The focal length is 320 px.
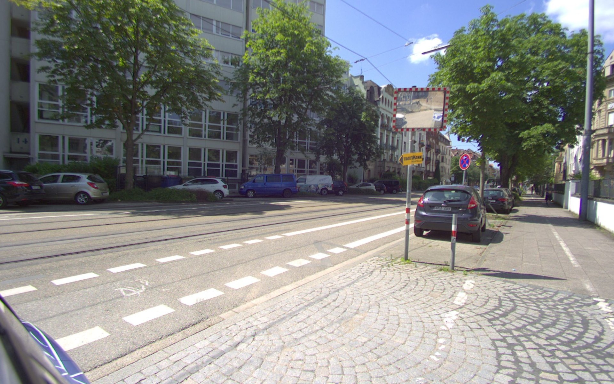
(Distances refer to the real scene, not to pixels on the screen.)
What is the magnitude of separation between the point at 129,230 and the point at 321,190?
22.8 m

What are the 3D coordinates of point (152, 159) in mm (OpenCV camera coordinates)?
(-15873, -3262, 33723)

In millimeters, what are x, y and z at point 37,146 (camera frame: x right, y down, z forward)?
(-19898, -3225, 23952)

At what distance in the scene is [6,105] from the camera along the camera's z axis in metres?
23.2

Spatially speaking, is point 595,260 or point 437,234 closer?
point 595,260

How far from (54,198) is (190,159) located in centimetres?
2102

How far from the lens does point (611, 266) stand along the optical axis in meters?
5.86

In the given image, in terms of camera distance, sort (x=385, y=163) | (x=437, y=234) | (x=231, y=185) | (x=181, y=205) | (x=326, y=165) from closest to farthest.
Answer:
(x=437, y=234)
(x=181, y=205)
(x=231, y=185)
(x=326, y=165)
(x=385, y=163)

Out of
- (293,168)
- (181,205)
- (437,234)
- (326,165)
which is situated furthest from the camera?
(326,165)

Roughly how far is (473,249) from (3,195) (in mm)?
16276

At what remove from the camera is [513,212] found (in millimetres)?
20539

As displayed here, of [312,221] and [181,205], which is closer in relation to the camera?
[312,221]

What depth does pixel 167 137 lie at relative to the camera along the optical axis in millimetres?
29840

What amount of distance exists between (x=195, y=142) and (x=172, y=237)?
81.8 feet

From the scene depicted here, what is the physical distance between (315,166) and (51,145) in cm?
2894

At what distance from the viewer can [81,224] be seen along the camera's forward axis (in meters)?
9.36

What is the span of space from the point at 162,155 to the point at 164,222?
21.3 metres

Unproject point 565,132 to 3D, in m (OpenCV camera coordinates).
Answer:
(18.94, -4.05, 22.93)

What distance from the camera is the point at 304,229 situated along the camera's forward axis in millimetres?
9766

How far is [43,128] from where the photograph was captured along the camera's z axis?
78.8 ft

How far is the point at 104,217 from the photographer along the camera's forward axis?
37.1ft

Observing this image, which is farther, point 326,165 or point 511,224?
point 326,165

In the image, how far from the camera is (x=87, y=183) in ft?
48.3
